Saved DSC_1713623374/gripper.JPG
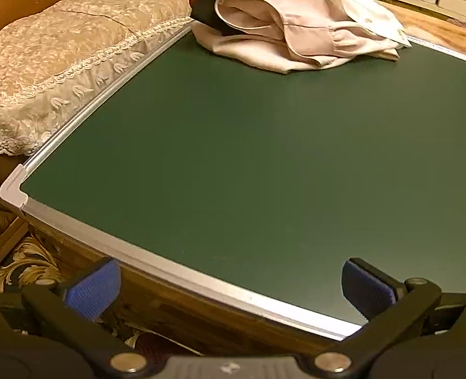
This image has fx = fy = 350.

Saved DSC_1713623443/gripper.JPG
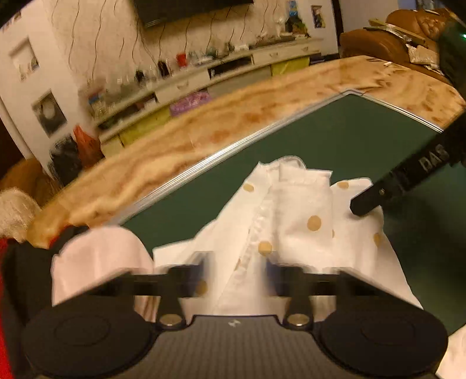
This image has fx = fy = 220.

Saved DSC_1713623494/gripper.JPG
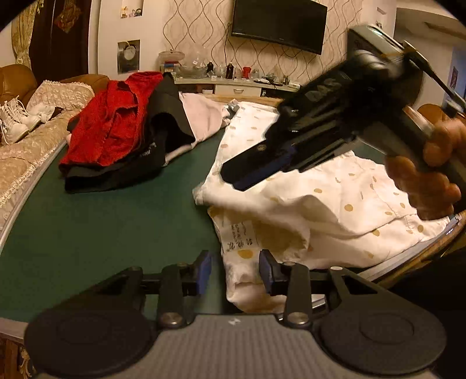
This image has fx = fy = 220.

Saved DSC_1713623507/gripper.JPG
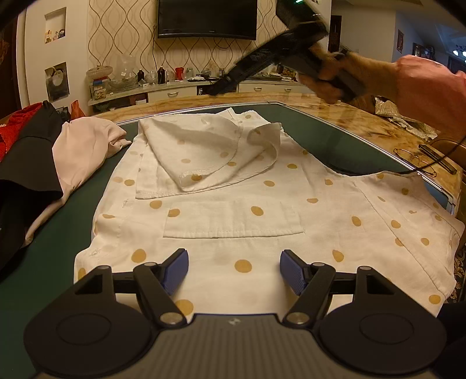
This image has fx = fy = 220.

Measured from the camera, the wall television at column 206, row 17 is 1.528 meters away.
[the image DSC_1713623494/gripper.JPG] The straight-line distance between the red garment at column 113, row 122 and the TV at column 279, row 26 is 2.291 meters.
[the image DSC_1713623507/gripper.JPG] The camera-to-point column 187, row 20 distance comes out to 1.478 meters.
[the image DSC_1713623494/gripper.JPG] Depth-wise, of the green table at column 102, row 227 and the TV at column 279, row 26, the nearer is the green table.
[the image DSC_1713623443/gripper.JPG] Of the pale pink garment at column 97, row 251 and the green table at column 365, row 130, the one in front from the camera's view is the pale pink garment.
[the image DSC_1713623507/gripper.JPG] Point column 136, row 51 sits 1.548 meters from the camera.
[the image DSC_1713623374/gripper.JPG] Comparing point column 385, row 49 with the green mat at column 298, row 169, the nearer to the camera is the green mat at column 298, row 169.
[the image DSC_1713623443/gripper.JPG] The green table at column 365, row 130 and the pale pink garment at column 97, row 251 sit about 0.419 meters from each other.
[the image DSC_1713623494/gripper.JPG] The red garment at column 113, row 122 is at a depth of 0.275 meters.
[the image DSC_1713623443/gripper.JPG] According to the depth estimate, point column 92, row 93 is 1.323 meters from the camera.
